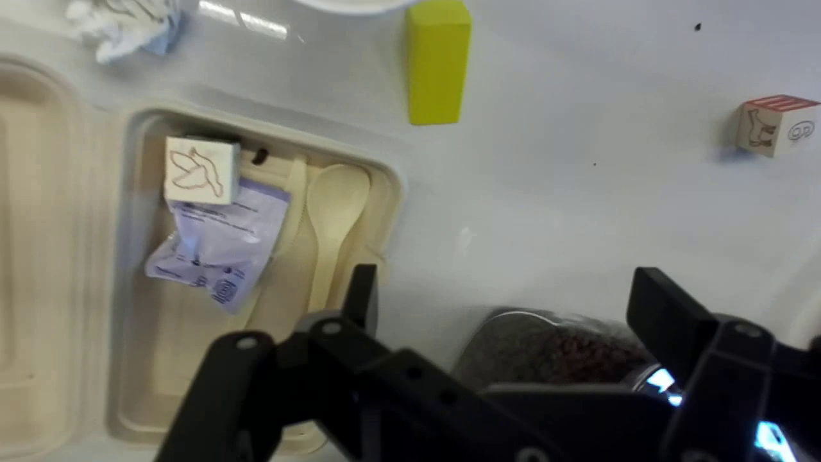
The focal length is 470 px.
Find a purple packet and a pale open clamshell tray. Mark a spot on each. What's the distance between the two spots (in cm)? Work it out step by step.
Purple packet: pixel (231, 237), depth ≈ 27.0 cm
Pale open clamshell tray: pixel (188, 342), depth ≈ 30.8 cm
Gap across the image ≈ 8.2 cm
Depth gap = 30.8 - 27.0 = 3.8 cm
Distance = √(gap across the image² + depth gap²) = √(8.2² + 3.8²) = 9.0 cm
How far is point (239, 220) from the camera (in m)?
0.266
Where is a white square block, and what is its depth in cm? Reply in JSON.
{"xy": [201, 172], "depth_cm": 23.1}
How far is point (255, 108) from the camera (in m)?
0.252
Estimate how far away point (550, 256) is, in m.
0.336
